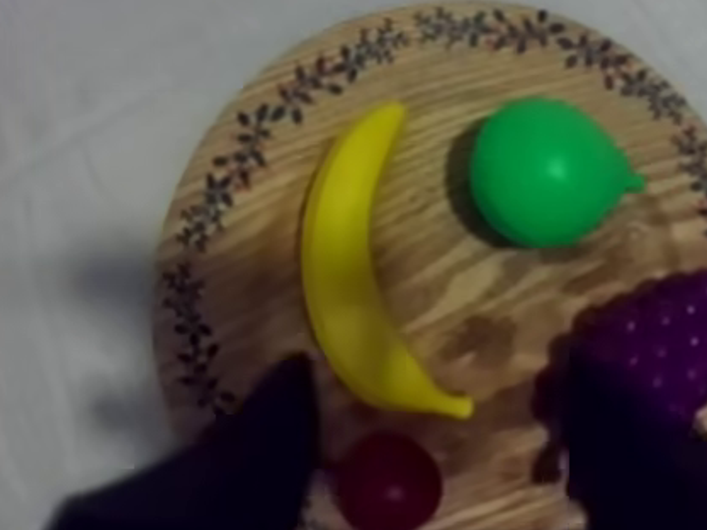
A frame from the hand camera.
**Tell me the distance between point (51, 104) and the curved yellow banana at (345, 274). Round it.**
They're about 20 cm apart.

**What's the 3D distance point (301, 33) to point (320, 508)? Round it.**
About 25 cm apart.

**Give me the range from the camera to the curved yellow banana at (345, 274). Round it.**
I'd estimate 30 cm.

**At what distance from the camera does point (481, 330) appear? Round it.**
33 cm or so.

